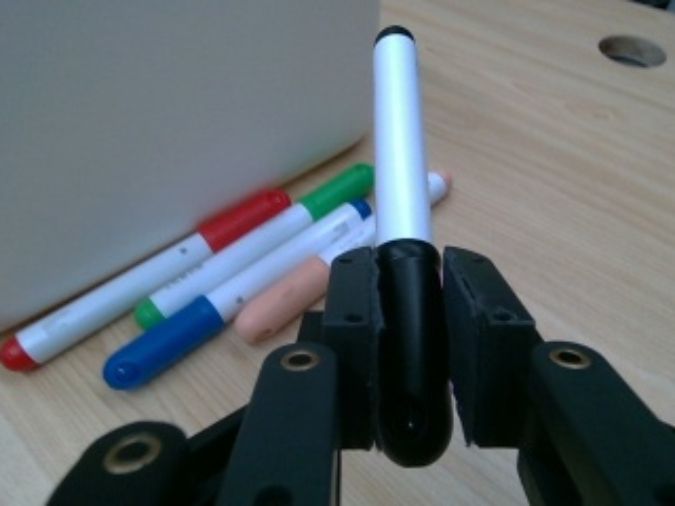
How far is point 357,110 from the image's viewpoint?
0.799 ft

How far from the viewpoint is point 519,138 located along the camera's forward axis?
0.273m

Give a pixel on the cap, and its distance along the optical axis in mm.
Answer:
(412, 348), 88 mm

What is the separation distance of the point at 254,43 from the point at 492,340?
153mm

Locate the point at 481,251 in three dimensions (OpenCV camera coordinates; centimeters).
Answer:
(7.1, -0.1, 22.1)

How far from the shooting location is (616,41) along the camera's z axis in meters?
0.348

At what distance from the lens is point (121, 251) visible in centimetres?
20.4

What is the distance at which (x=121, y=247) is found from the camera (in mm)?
202

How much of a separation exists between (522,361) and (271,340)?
0.460 feet

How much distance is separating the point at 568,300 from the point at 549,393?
0.161 m

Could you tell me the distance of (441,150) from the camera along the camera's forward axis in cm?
26.9

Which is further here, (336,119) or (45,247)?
(336,119)

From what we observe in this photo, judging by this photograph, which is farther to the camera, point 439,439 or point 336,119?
point 336,119

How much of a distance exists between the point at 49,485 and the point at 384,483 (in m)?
0.117

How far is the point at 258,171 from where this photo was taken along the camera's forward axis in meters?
0.224

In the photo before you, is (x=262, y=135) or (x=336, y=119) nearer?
(x=262, y=135)

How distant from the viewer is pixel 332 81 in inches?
8.58

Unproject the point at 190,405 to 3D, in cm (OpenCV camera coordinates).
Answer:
(-5.7, 5.9, 18.2)
